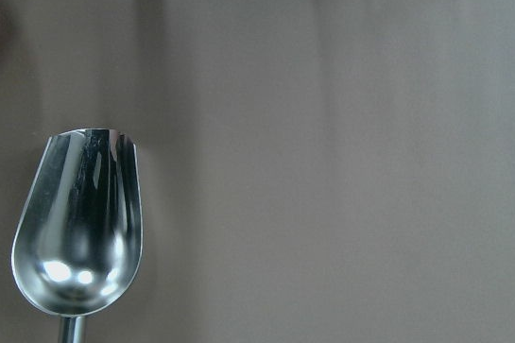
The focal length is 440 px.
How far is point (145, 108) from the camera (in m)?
0.363
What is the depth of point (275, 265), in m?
0.365
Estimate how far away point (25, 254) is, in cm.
32.3
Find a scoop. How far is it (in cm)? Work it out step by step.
Location: (77, 232)
Opposite edges: (12, 247), (129, 286)
Span in pixels = sqrt((129 - 12)^2 + (286 - 247)^2) = 123 px
Physical span: about 9.1 cm
Depth = focal length * physical span / span in pixels = 440 * 9.1 / 123 = 32.6 cm
